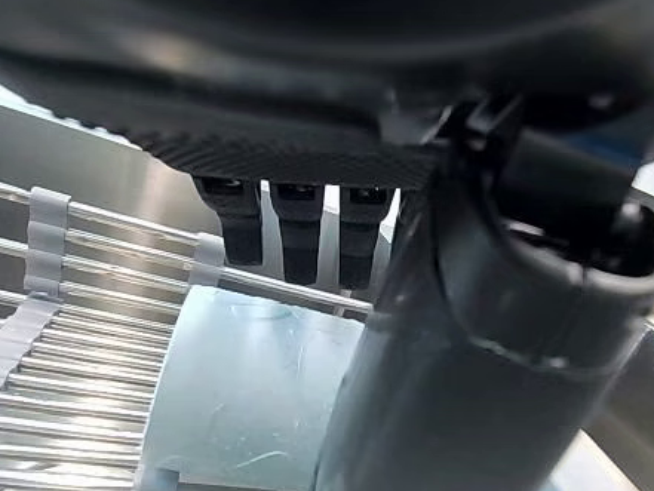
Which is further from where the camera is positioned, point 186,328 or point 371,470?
point 186,328

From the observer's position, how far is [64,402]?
206 mm

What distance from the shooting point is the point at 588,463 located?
0.561 feet

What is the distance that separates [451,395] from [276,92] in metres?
0.043

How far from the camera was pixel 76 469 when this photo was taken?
18.7 centimetres

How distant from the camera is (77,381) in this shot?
0.714 ft

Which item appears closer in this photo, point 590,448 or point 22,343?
point 590,448

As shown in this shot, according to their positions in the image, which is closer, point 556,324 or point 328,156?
point 556,324

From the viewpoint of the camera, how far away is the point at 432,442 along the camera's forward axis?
60 mm

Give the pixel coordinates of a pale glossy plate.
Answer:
[263, 398]

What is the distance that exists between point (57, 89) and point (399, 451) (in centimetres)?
6.4

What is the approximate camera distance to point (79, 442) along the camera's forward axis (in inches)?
7.62

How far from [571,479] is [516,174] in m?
0.163

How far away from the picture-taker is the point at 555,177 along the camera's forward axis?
0.054m

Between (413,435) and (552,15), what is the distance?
0.053 meters

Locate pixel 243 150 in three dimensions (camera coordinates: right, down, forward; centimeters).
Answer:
(-1.2, -1.4, 7.1)

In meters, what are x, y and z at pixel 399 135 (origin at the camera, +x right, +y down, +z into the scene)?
(0.010, -0.014, 0.060)

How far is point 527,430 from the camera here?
2.22 inches
